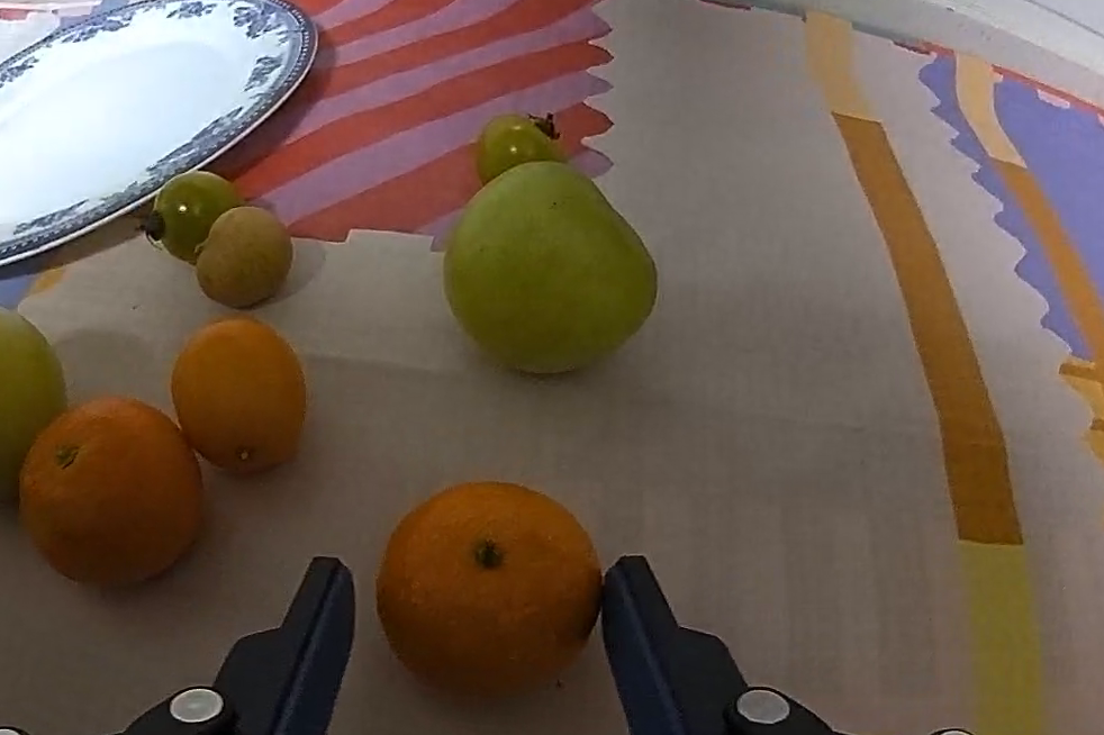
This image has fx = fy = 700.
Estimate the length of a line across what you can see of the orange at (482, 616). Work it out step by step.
Physical size ≈ 3.9 cm
Endpoints: (469, 698), (505, 482)
Size in the image = √((505 − 469)² + (698 − 482)²) = 219 px
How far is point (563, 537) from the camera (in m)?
0.115
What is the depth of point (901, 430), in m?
0.161
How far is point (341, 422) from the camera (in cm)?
16.6
